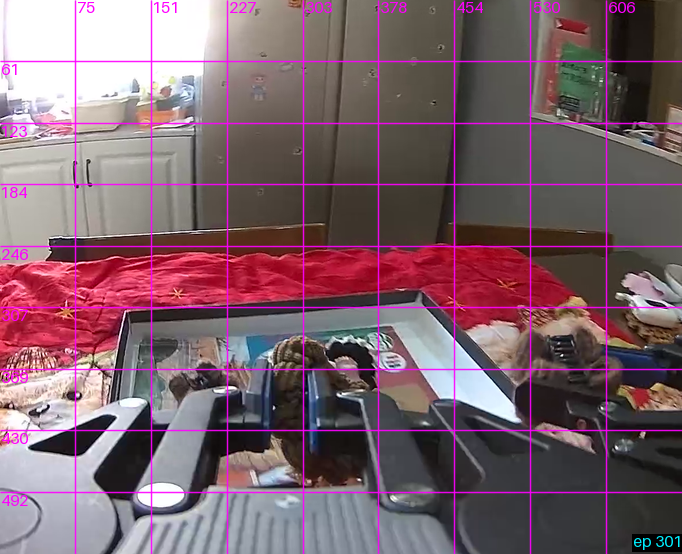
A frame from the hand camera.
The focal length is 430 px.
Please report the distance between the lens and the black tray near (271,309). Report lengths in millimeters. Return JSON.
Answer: {"value_mm": 429}
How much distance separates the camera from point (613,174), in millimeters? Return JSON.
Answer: {"value_mm": 987}
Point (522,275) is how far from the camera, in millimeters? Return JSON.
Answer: {"value_mm": 642}
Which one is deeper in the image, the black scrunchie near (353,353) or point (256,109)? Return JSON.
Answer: {"value": "point (256,109)"}
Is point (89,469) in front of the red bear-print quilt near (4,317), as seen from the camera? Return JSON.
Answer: {"value": true}
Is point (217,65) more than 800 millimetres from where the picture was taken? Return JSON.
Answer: {"value": true}
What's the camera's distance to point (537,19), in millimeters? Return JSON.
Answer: {"value_mm": 1126}
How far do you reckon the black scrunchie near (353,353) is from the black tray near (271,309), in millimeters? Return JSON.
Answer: {"value_mm": 103}
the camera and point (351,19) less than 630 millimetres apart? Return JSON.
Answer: {"value": false}
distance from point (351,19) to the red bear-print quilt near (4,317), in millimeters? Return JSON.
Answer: {"value_mm": 1298}
